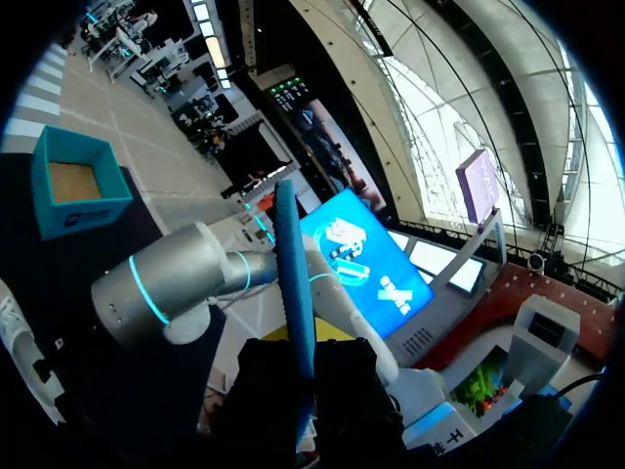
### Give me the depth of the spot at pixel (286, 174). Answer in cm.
774.6 cm.

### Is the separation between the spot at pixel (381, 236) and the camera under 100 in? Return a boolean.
True

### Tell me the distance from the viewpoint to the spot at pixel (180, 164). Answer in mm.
3754 mm.

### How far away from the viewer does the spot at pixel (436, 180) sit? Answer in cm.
532.7 cm.

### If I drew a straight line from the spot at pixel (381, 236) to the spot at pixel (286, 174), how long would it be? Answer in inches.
274.1 in.

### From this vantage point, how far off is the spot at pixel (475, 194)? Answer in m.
1.495 m.

